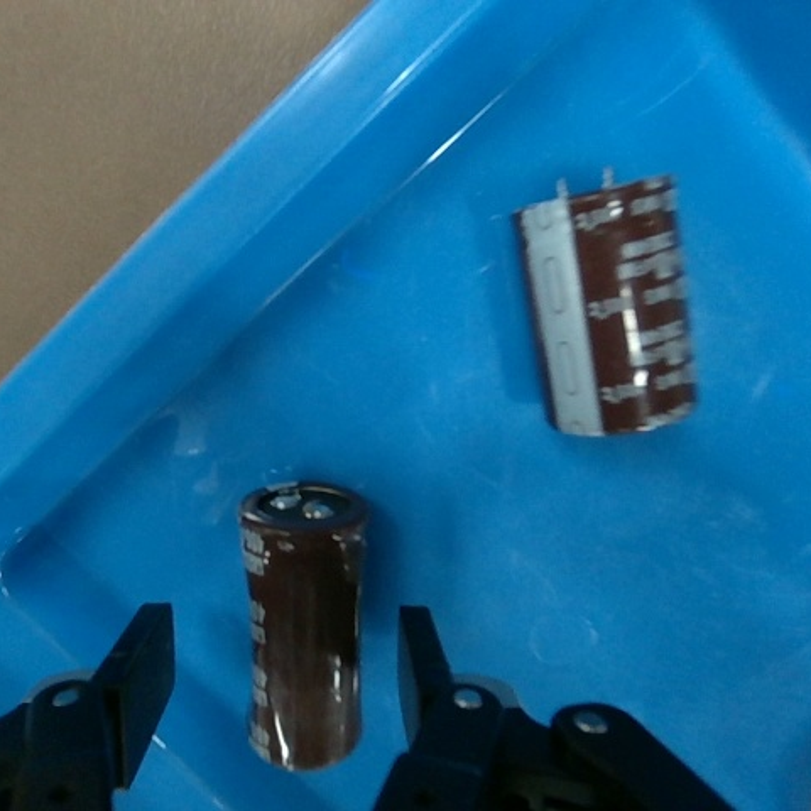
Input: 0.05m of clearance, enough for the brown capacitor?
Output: yes
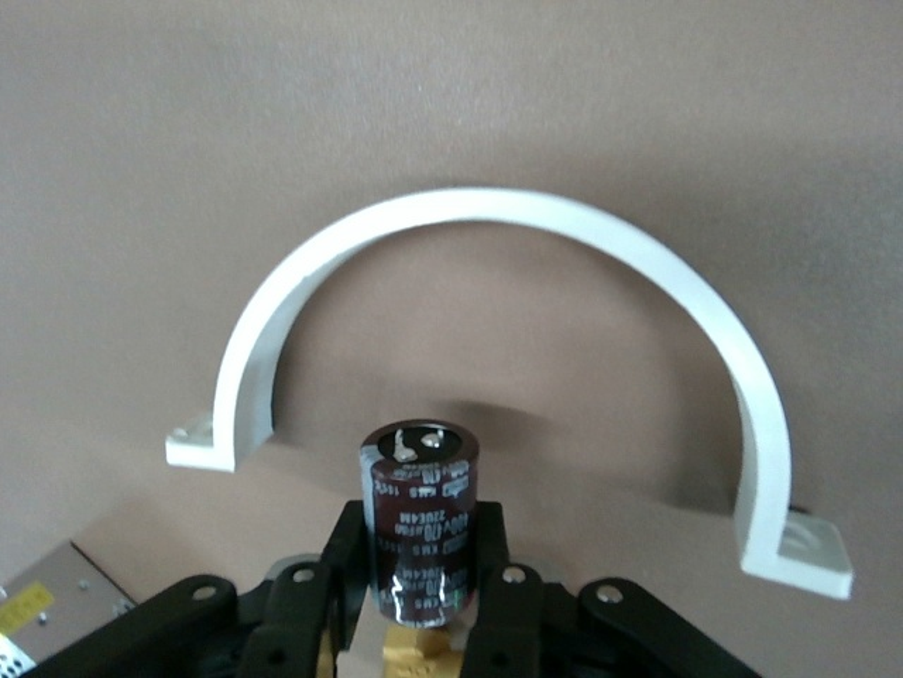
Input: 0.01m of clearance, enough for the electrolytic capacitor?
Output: no
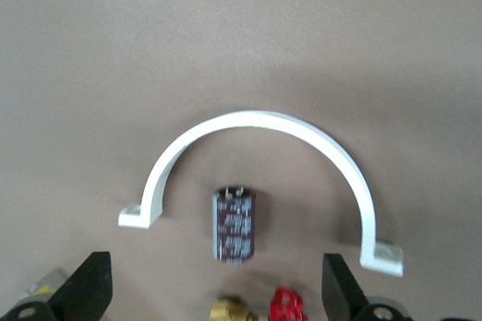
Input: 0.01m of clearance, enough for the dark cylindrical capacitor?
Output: no
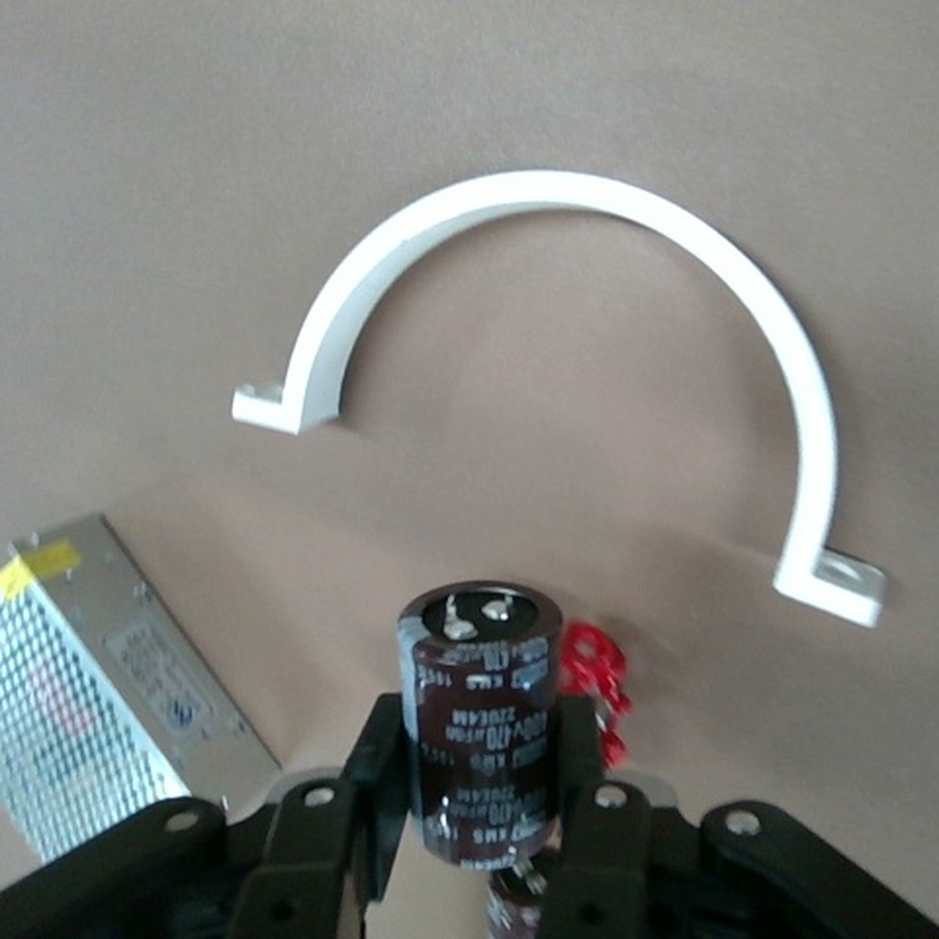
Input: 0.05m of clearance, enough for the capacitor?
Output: yes
